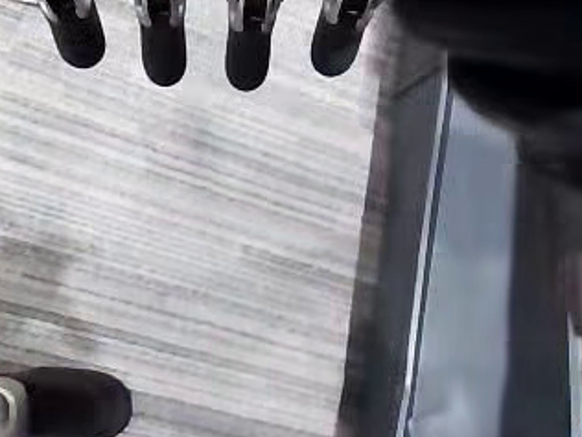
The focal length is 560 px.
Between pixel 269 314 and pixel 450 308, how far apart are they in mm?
185

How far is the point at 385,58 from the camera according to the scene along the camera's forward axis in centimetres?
77.2

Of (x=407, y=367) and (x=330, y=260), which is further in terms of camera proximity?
(x=330, y=260)

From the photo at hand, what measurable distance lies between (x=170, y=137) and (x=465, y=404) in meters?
0.401

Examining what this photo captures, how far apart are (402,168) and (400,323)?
197 mm

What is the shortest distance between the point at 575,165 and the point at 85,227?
544mm

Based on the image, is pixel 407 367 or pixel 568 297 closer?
pixel 568 297

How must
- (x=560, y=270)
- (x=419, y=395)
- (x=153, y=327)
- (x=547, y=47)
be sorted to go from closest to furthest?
(x=547, y=47), (x=560, y=270), (x=419, y=395), (x=153, y=327)

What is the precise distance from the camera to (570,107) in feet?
0.237

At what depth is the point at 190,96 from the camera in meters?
0.645

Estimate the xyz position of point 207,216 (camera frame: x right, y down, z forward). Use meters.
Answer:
(-0.094, -0.002, 0.616)

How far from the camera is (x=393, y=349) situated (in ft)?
1.820

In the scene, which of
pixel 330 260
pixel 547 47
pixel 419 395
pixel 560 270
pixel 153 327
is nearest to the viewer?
pixel 547 47

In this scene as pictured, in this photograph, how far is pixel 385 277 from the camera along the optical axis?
63.9cm

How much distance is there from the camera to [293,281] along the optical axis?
2.084 feet

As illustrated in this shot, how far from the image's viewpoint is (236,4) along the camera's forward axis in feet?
0.496

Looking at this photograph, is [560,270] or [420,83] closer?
[560,270]

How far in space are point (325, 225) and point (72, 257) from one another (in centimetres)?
28.9

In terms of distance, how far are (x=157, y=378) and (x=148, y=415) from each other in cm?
3.5

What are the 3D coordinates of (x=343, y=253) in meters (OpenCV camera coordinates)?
(0.060, 0.041, 0.669)

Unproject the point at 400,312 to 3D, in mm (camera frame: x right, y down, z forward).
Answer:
(106, 92, 566)

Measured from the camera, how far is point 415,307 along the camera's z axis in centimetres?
54.0

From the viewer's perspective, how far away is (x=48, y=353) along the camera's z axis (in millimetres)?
519
